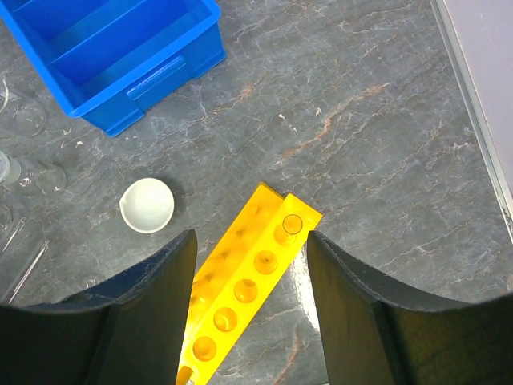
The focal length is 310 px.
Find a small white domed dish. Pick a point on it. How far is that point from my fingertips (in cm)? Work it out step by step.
Where the fingertips would meet: pixel (250, 237), depth ~ 14.9 cm
Small white domed dish: pixel (147, 204), depth ~ 38.1 cm
Forward = object depth - fingertip depth = 38.1 - 14.9 = 23.2 cm
Right of the fingertips ~ -12.9 cm
Down from the fingertips ~ -0.7 cm
Distance = sqrt(forward**2 + right**2 + down**2) = sqrt(23.2**2 + (-12.9)**2 + (-0.7)**2) = 26.6 cm
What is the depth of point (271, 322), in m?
0.37
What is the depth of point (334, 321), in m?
0.10
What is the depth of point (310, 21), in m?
0.42
